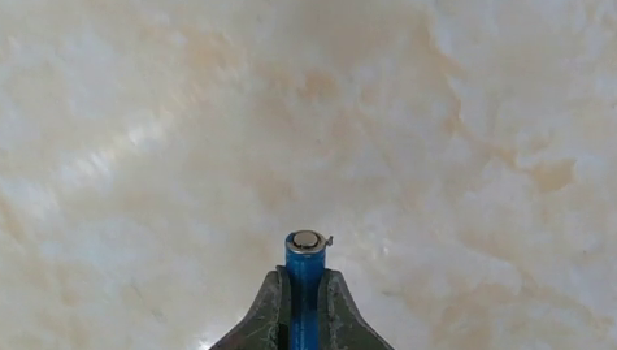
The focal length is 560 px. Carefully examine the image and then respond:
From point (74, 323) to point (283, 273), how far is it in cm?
15.8

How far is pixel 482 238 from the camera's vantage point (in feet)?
0.830

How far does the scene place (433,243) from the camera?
0.253 m

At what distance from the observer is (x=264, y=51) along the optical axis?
239mm

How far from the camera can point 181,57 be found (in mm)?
238

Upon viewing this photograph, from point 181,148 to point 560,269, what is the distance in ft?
0.594

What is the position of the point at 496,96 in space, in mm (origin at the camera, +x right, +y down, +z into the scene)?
(82, -34, 244)

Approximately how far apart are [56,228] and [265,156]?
97mm

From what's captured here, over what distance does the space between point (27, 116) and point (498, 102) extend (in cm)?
20.1

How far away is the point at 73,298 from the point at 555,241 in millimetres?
221

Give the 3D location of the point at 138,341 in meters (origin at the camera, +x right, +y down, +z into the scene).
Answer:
(-0.078, 0.076, 0.254)

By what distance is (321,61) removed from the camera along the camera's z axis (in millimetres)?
240

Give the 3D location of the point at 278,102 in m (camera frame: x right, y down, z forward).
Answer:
(-0.013, -0.031, 0.242)

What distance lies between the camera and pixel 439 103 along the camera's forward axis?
0.244 meters

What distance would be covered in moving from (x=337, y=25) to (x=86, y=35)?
0.103 meters

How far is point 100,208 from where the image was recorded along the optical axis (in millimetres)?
246

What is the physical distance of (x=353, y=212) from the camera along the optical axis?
0.818 feet

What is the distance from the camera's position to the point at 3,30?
0.769 ft
